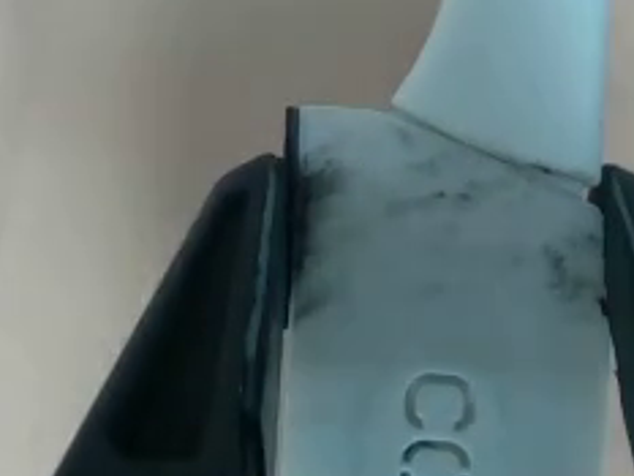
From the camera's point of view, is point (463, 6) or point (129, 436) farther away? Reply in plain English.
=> Probably point (463, 6).
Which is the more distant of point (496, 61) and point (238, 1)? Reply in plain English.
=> I think point (238, 1).
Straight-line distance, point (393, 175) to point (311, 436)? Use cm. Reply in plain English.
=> Just about 3.6 cm.
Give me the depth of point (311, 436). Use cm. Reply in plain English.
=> 11.9 cm, roughly.
